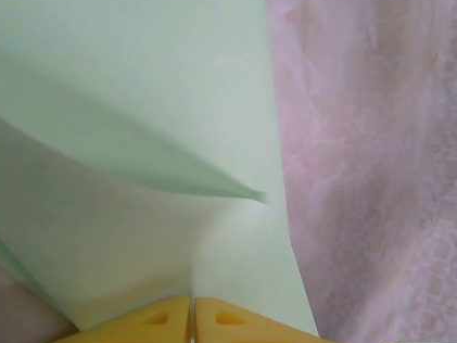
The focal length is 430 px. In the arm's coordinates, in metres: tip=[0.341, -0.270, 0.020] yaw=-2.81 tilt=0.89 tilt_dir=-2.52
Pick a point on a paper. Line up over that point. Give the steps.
Paper: at (77, 111)
Where the gripper would land: (178, 309)
Offset right in the image ≈ -0.023 m
Offset up in the image ≈ 0.047 m
Image right, in the arm's axes = (cos(yaw), sin(yaw)) = (cos(-2.81), sin(-2.81)) = (-0.946, -0.326)
Image up, in the arm's axes = (-sin(yaw), cos(yaw)) = (0.326, -0.946)
Move = offset right × image right + offset up × image up = -0.023 × (-0.946, -0.326) + 0.047 × (0.326, -0.946) = (0.037, -0.037) m
New position = tip + move = (0.341, -0.270) + (0.037, -0.037) = (0.378, -0.307) m
Length of the move = √(0.037² + (-0.037)²) = 0.052 m
Lined up already (within 0.02 m)? 0.052 ≥ 0.02, so no
